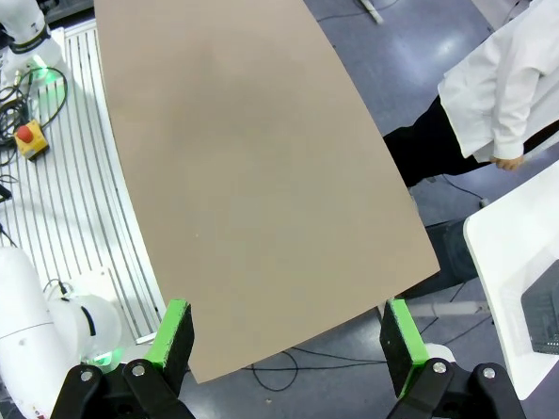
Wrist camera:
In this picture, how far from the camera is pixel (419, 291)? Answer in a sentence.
Pixel (419, 291) lies at roughly 1.58 m from the camera.
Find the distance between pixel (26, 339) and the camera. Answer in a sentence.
As far as I can tell, pixel (26, 339) is 0.32 m from the camera.
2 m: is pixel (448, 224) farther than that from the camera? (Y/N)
N
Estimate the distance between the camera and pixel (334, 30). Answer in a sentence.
From the lens, pixel (334, 30) is about 2.08 m away.
